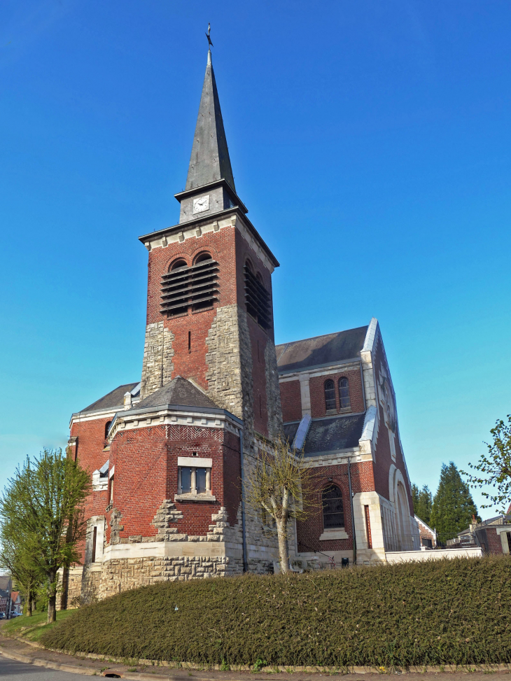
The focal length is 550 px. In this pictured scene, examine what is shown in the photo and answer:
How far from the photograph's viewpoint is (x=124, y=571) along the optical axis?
1831 cm

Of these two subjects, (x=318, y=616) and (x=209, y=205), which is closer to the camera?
(x=318, y=616)

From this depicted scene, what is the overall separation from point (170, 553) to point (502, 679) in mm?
10966

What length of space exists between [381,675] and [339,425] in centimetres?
2013

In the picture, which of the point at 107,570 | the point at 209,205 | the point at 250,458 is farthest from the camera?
the point at 209,205

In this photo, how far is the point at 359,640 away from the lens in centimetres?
1136

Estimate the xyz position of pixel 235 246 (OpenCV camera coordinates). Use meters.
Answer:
(-0.94, -4.43, 25.98)

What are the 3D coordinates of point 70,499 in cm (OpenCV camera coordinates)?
(-767, 658, 2281)

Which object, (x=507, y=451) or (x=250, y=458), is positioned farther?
(x=250, y=458)

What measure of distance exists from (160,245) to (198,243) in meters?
2.23

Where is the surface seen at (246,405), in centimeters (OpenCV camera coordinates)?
(-40, 276, 2338)

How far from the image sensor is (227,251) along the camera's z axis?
26.0 metres

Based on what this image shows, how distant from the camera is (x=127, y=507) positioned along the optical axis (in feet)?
62.7

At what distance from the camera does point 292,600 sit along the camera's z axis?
12.7 metres

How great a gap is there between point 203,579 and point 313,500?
12.5 meters

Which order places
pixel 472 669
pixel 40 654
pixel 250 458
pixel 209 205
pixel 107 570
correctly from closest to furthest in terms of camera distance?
pixel 472 669
pixel 40 654
pixel 107 570
pixel 250 458
pixel 209 205

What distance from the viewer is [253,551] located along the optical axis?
21.3m

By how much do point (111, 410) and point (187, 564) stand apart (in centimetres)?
1676

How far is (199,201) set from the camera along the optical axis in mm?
28703

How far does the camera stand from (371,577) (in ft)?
41.5

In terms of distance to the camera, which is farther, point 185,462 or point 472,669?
point 185,462

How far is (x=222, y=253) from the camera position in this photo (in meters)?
26.2

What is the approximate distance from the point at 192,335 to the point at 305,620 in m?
15.3
